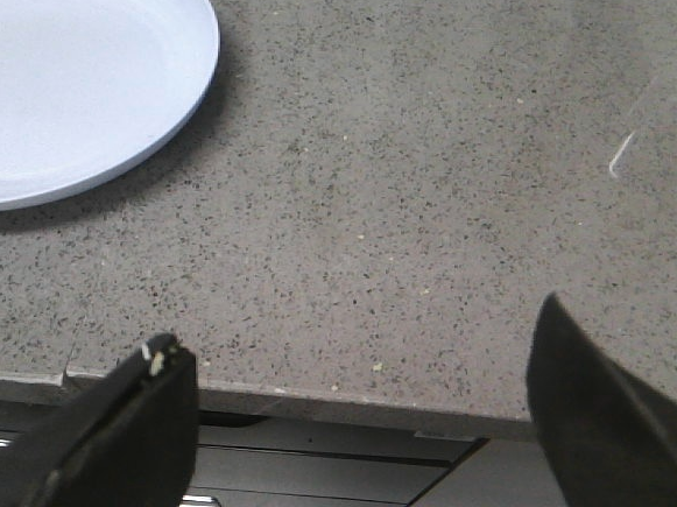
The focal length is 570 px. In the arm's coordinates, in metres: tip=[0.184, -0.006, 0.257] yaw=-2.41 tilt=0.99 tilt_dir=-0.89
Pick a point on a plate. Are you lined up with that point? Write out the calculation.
Plate: pixel (98, 37)
Where the gripper would land, going straight down: (340, 504)
Error right in the picture ≈ -0.156 m
Error up in the picture ≈ 0.275 m
Picture right, in the arm's axes = (cos(yaw), sin(yaw)) = (cos(-2.41), sin(-2.41)) = (-0.744, -0.668)
Picture up, in the arm's axes = (-sin(yaw), cos(yaw)) = (0.668, -0.744)
Move = error right * picture right + error up * picture up = -0.156 * (-0.744, -0.668) + 0.275 * (0.668, -0.744) = (0.300, -0.100) m
New position = tip + move = (0.184, -0.006) + (0.300, -0.100) = (0.484, -0.106) m
Length of the move = sqrt(0.300^2 + (-0.100)^2) = 0.316 m
Lined up (within 0.02 m)? 0.316 >= 0.02, so no
